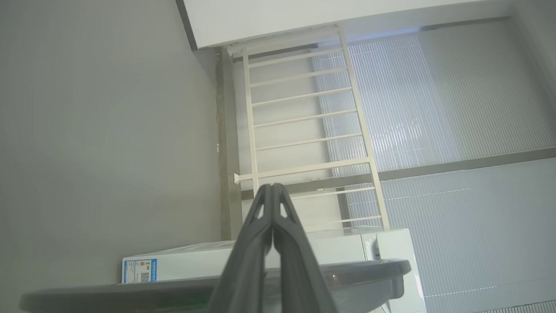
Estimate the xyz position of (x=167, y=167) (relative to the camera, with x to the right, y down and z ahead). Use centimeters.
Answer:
(-44.0, 6.7, 84.5)

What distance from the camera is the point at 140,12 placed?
33.67 inches

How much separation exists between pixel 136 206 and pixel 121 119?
0.284 meters

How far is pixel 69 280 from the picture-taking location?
0.442 meters

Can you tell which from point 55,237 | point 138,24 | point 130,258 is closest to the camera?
point 55,237

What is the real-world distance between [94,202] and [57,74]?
334mm

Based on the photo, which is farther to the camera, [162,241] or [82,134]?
[162,241]

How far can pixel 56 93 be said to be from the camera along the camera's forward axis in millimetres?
486

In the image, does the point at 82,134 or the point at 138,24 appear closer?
the point at 82,134

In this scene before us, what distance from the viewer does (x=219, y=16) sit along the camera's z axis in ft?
3.920

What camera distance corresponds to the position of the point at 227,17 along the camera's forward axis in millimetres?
1205

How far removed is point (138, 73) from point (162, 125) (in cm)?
20.9

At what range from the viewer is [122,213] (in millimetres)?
620

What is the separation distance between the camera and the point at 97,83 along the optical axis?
0.604 meters

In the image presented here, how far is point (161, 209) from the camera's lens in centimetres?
77.4

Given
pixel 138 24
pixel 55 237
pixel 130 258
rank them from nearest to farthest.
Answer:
pixel 55 237 → pixel 130 258 → pixel 138 24

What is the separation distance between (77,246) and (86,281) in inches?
3.51

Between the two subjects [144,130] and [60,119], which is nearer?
[60,119]

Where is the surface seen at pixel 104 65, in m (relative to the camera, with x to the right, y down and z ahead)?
(-0.538, -0.267, 0.641)

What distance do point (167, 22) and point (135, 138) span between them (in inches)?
26.87

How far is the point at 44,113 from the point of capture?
1.494 feet

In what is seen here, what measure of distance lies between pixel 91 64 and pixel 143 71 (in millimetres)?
230

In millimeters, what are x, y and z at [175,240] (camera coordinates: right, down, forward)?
(-396, 346, 814)
